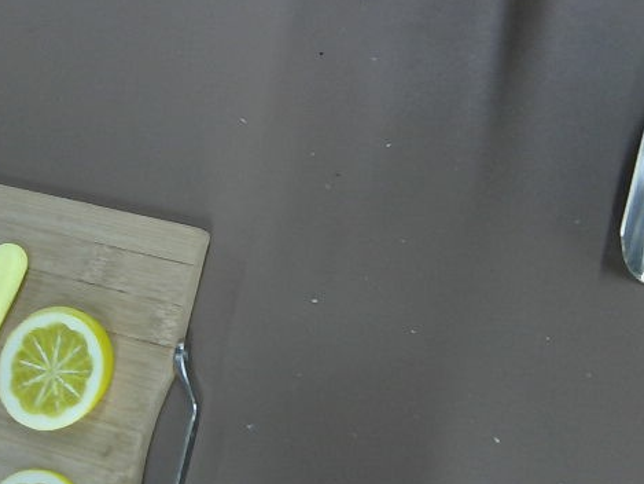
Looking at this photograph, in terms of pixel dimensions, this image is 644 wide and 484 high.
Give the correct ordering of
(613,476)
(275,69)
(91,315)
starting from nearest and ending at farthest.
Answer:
(613,476) → (91,315) → (275,69)

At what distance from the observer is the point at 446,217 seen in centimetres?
34.5

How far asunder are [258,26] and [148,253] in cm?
14.8

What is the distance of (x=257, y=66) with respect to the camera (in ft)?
1.222

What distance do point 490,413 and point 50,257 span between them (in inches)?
9.93

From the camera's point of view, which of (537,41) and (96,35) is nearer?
(537,41)

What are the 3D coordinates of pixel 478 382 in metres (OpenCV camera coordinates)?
(0.081, 0.073, 0.331)

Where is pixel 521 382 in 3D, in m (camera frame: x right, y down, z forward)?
(0.103, 0.073, 0.328)

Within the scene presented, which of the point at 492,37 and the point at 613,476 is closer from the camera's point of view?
the point at 613,476

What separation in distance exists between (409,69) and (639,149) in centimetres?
13.2

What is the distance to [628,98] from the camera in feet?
1.118

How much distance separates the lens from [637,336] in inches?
12.72

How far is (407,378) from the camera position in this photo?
1.101 ft

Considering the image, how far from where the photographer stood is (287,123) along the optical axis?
36.5cm

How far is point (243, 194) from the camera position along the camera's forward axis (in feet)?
1.188

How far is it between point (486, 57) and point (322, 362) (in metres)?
0.193

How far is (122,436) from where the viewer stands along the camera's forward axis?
0.336 m

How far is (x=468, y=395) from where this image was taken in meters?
0.330

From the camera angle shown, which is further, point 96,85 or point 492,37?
point 96,85

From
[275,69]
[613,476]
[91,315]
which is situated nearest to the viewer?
[613,476]

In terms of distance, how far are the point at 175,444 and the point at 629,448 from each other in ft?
0.768

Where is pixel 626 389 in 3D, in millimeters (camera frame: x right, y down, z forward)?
(155, 75, 320)

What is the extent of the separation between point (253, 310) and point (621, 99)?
0.232 metres
